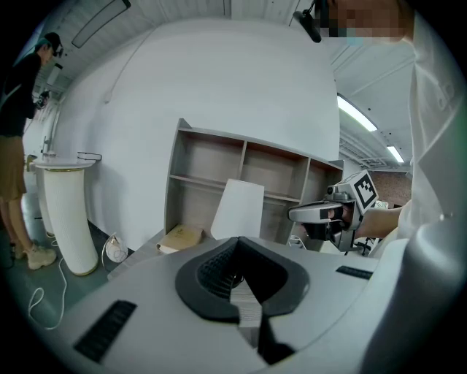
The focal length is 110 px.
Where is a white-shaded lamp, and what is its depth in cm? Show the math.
Pixel: (238, 213)
Edge pixels: (217, 208), (261, 214)
Size in the image = sqrt((261 - 217)**2 + (214 - 208)**2) = 44 px
Real size ~ 12.9 cm
Distance = focal length * real size / size in the image = 110 * 12.9 / 44 = 32.2 cm
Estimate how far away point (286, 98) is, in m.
0.551
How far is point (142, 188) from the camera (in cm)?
59.9
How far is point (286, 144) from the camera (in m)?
0.582
